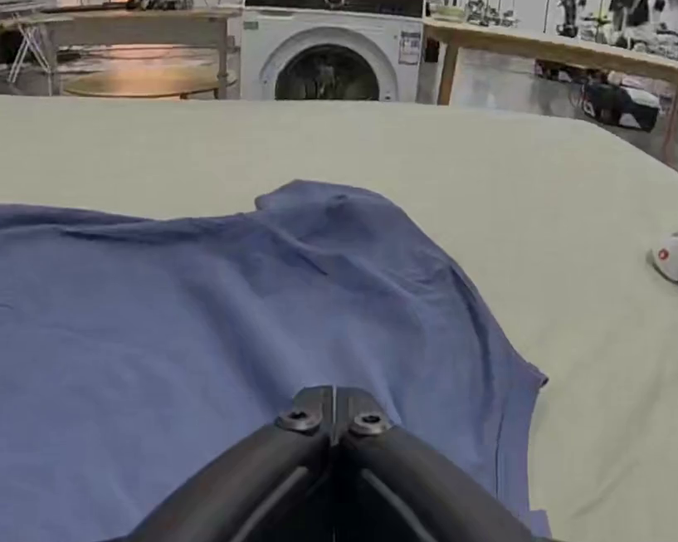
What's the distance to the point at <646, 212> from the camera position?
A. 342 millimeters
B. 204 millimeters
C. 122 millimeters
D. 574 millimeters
D. 574 millimeters

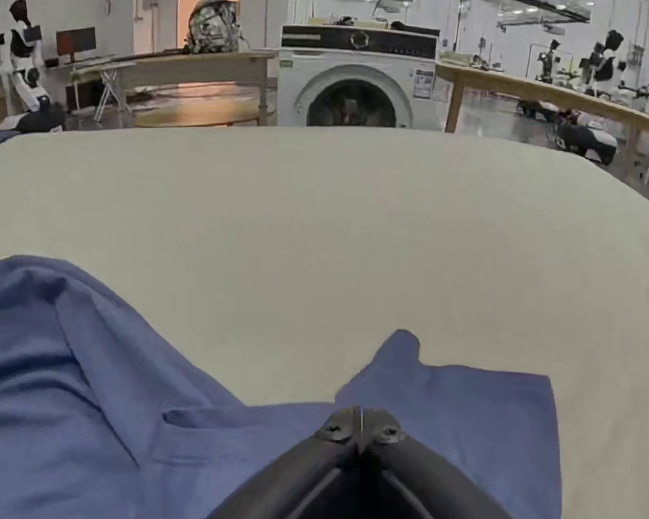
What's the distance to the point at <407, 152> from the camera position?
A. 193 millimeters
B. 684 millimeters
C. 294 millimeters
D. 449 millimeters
B. 684 millimeters

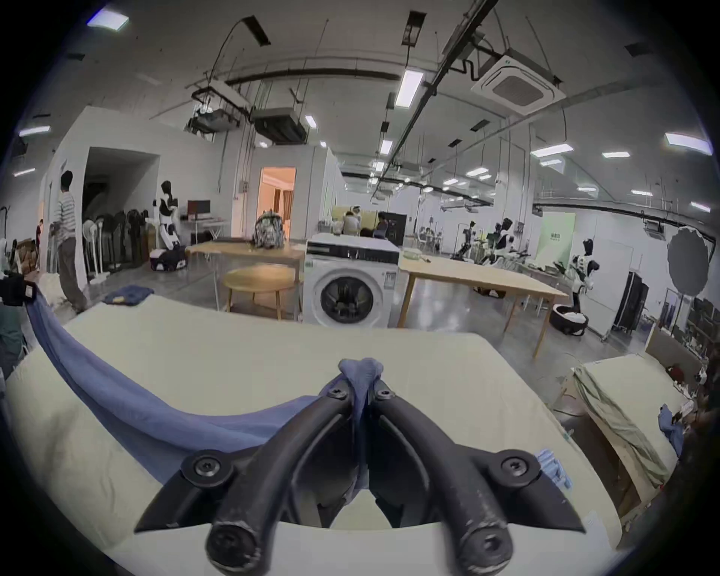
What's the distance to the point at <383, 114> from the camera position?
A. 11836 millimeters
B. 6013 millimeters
B. 6013 millimeters

